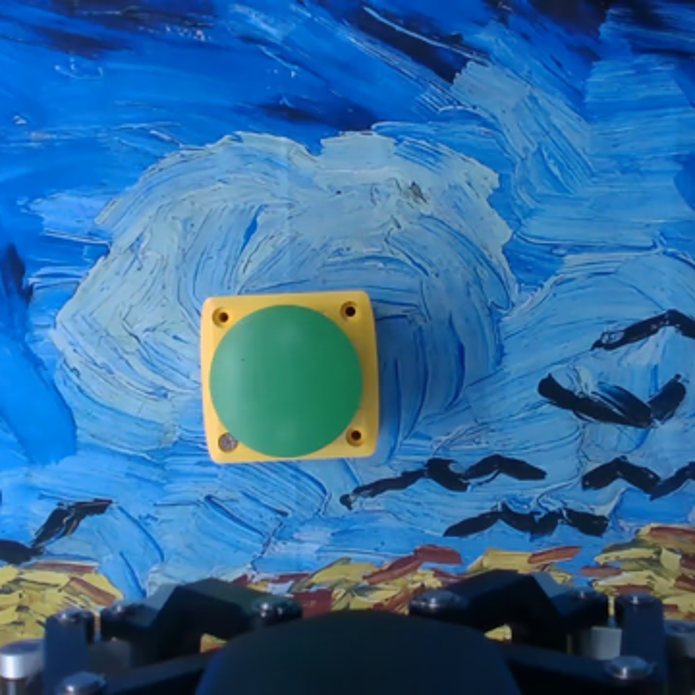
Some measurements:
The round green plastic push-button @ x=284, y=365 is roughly 0.058 m across.
